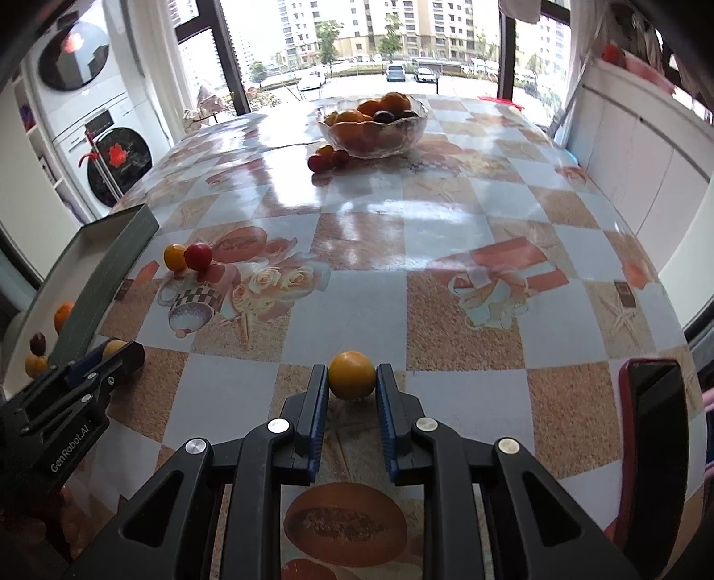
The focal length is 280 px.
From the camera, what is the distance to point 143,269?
0.21m

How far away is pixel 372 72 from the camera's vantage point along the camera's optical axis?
95.40 inches

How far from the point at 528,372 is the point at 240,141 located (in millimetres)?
496

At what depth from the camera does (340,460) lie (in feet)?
0.36

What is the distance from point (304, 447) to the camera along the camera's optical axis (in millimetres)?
69

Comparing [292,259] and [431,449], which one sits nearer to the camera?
[431,449]

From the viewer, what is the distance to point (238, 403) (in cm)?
13.1

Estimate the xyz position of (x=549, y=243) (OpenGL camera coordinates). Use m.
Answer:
(0.155, 0.048, -0.169)

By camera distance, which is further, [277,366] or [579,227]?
[579,227]

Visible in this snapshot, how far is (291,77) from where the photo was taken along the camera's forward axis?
6.996ft

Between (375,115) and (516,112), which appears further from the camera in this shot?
(516,112)

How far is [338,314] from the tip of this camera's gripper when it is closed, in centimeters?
4.2

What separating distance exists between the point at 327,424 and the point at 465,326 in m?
0.09

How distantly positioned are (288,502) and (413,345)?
0.10 meters

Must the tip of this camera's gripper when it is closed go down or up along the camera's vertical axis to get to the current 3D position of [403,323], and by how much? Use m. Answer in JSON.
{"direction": "up", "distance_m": 0.027}

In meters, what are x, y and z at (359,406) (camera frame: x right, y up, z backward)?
(0.004, -0.048, -0.125)

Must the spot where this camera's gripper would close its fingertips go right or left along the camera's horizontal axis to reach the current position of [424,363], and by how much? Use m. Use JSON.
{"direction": "right", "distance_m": 0.036}

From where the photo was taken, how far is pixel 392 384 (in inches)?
3.84

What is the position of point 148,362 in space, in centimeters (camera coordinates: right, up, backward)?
(-14.2, -4.1, -15.3)

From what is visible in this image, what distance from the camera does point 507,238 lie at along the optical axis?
17.6 centimetres

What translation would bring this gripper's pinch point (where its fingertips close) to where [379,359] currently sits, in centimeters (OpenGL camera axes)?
(1.4, 0.9, -0.8)

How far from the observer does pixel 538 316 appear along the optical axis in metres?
0.14

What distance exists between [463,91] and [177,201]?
119.80 inches

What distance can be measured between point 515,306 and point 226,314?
0.18 m

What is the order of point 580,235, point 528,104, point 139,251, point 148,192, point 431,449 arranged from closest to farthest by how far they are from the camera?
1. point 431,449
2. point 580,235
3. point 139,251
4. point 148,192
5. point 528,104

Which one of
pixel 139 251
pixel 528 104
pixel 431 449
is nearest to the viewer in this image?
pixel 431 449
